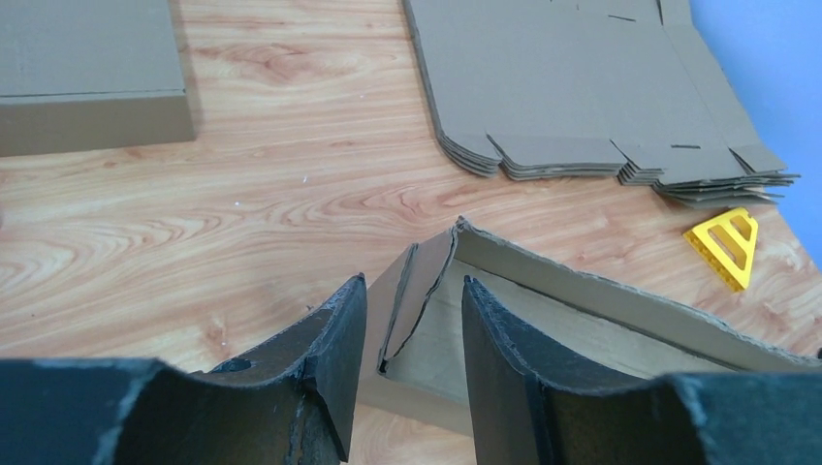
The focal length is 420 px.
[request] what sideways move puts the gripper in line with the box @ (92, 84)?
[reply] Left 9.2 in
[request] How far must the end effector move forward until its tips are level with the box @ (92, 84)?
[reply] 7.5 in
